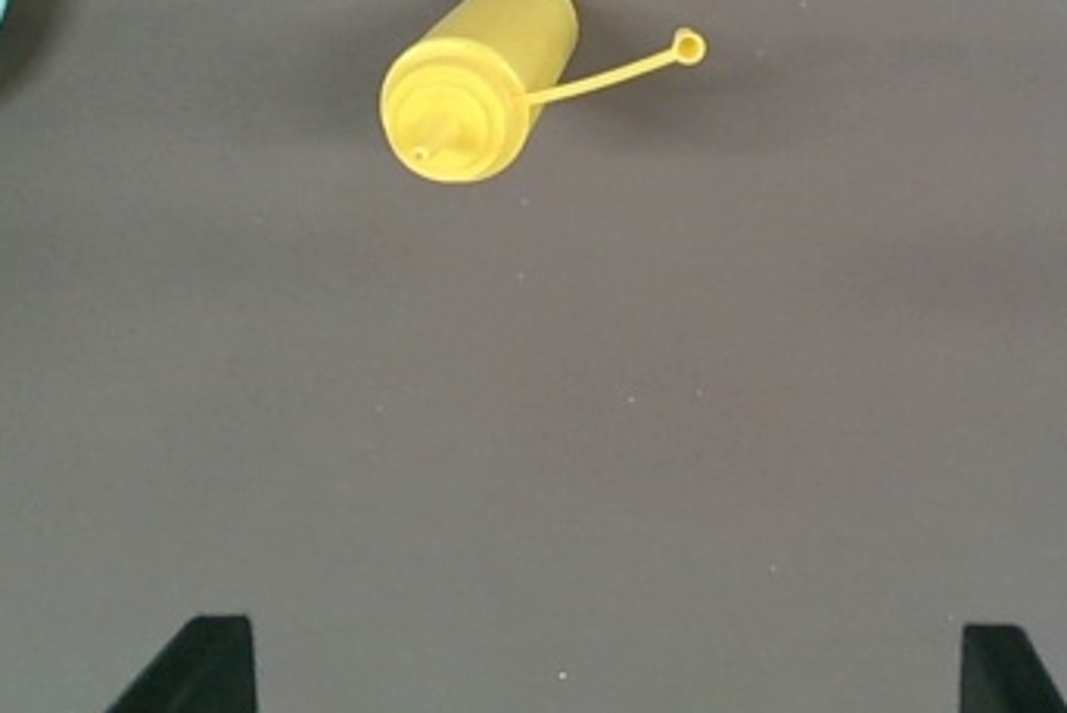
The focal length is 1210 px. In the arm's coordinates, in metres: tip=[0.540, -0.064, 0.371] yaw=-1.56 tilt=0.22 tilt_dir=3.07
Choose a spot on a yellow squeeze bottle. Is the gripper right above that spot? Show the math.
Yellow squeeze bottle: at (465, 91)
Going straight down, the gripper lands at: (679, 69)
Gap right in the picture ~ -0.062 m
Gap up in the picture ~ 0.025 m
Picture right, in the arm's axes = (cos(yaw), sin(yaw)) = (cos(-1.56), sin(-1.56)) = (0.011, -1.000)
Picture up, in the arm's axes = (-sin(yaw), cos(yaw)) = (1.000, 0.011)
Move = gap right * picture right + gap up * picture up = -0.062 * (0.011, -1.000) + 0.025 * (1.000, 0.011) = (0.024, 0.062) m
Target = tip + move = (0.540, -0.064) + (0.024, 0.062) = (0.564, -0.002) m
Length of the move = sqrt(0.024**2 + 0.062**2) = 0.066 m
Lined up (within 0.02 m)? 0.066 >= 0.02, so no
